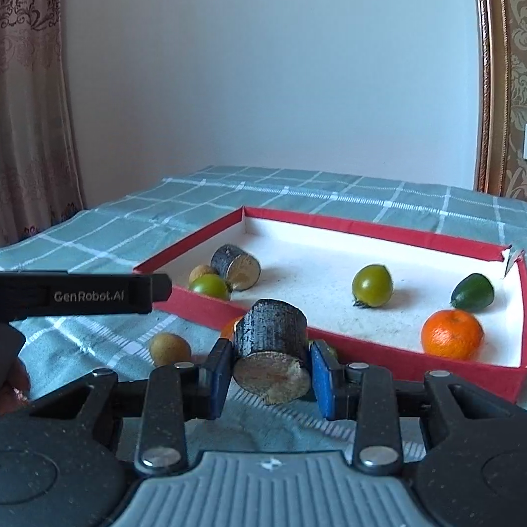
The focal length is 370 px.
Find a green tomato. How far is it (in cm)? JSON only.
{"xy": [372, 285], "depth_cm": 28.9}
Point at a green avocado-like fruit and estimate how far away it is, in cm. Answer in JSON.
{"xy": [473, 294], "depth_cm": 27.2}
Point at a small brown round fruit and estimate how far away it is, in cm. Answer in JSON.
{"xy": [168, 348], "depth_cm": 23.7}
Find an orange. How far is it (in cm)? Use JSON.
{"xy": [451, 332], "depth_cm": 21.6}
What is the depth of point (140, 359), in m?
0.254
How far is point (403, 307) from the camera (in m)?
0.298
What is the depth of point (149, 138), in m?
1.039
